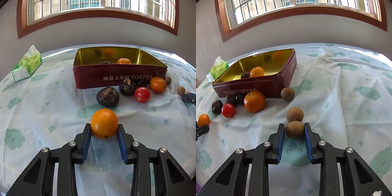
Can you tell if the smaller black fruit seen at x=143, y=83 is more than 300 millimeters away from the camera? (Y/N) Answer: N
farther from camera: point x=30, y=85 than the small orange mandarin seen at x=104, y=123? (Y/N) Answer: Y
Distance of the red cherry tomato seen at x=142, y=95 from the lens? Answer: 147 millimeters
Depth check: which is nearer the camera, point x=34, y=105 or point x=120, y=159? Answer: point x=120, y=159
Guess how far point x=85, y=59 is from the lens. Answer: 317 millimeters
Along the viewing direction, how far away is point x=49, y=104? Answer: 164 millimeters
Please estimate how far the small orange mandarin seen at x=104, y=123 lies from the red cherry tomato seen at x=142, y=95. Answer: 90 millimeters
